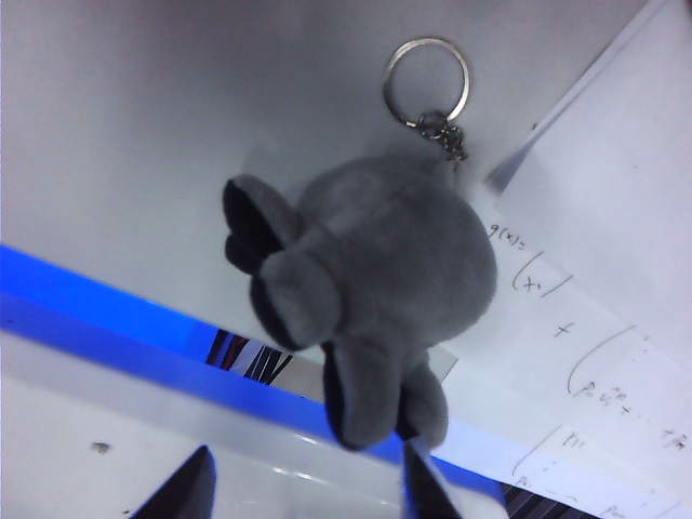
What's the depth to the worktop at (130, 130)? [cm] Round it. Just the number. 16
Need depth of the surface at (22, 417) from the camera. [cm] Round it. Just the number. 21
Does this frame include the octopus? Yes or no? Yes.
